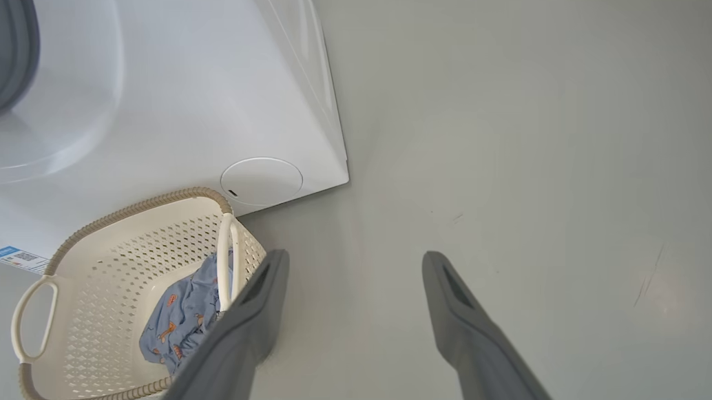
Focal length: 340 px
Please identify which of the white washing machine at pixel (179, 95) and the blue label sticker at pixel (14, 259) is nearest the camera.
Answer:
The white washing machine
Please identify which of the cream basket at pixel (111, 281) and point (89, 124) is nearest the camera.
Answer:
Point (89, 124)
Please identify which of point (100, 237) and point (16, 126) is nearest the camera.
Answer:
Point (16, 126)
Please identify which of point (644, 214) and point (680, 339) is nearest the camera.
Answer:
Point (680, 339)
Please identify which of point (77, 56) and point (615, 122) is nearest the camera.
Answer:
Point (77, 56)
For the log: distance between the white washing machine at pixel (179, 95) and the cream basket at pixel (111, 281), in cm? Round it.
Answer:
32 centimetres
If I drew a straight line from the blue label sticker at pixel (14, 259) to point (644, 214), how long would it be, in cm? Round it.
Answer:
84 centimetres
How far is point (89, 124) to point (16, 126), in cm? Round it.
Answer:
7 centimetres
